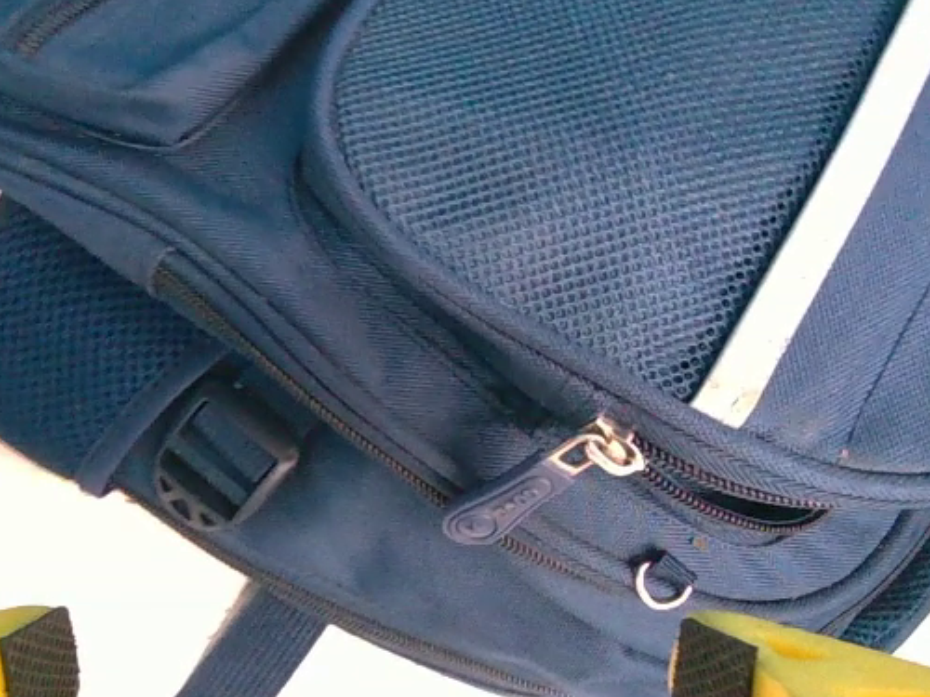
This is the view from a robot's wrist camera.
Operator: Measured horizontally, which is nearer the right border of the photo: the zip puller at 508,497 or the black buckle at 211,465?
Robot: The zip puller.
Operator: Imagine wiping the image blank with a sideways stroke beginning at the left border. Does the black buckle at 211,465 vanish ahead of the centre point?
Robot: Yes.
